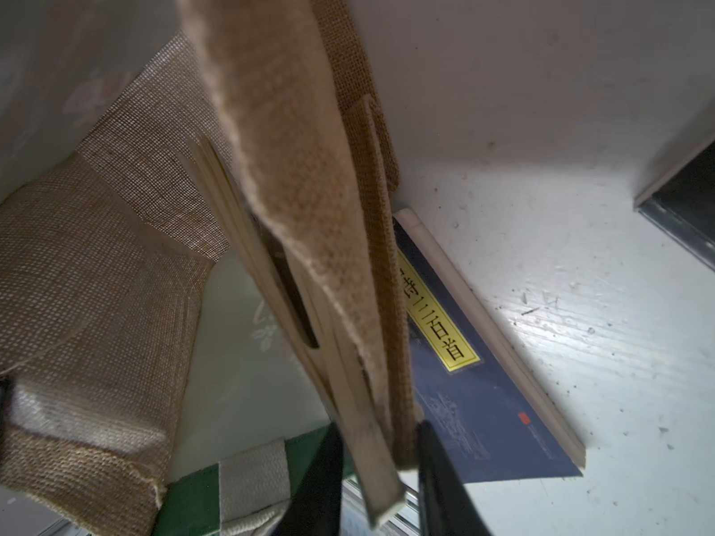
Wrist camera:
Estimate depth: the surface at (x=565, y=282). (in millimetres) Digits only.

158

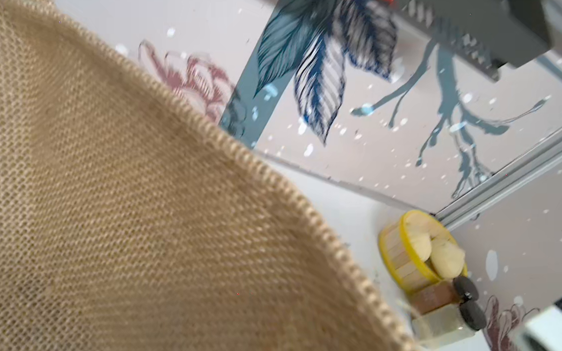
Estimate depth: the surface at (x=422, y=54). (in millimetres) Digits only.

628

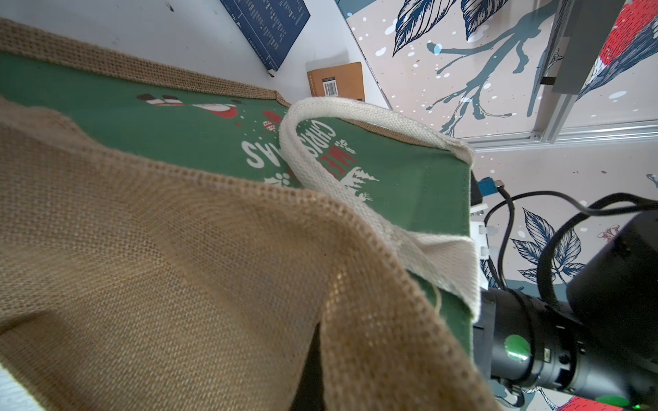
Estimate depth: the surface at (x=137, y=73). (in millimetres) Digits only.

181

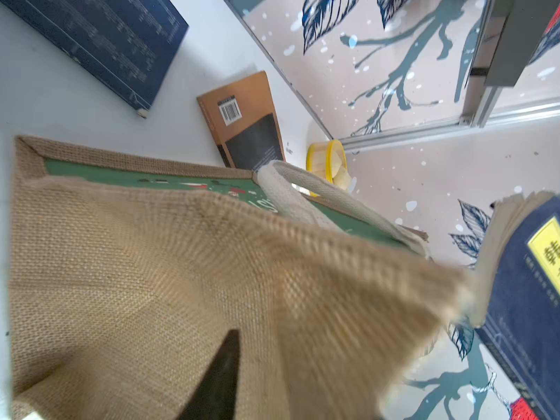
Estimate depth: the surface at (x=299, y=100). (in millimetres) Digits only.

633

